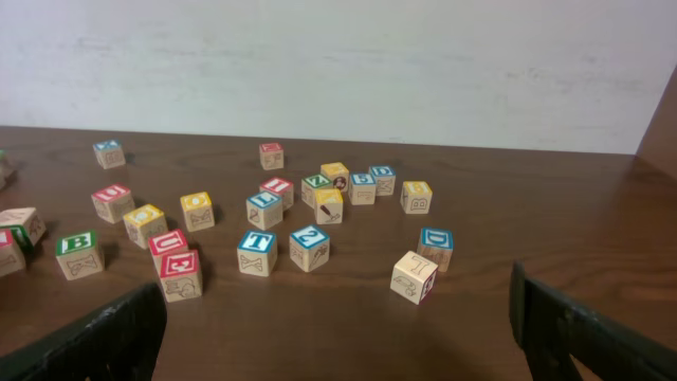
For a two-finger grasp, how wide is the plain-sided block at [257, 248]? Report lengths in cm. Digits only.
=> 3.6
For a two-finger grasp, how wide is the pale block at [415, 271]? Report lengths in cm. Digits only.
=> 4.0
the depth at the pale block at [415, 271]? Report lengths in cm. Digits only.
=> 30.4
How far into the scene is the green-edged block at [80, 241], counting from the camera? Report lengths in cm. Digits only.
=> 31.5
